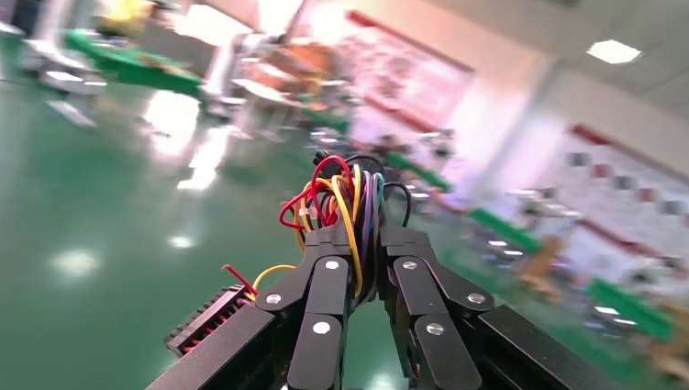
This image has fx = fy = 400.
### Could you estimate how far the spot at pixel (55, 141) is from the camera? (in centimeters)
about 273.7 cm

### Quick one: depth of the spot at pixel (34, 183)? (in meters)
about 2.232 m

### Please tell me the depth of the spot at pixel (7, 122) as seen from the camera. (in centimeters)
about 266.5 cm

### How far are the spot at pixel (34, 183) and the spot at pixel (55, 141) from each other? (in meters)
about 0.636 m

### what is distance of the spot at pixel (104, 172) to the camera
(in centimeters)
about 268.4 cm

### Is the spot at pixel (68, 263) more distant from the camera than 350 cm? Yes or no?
no

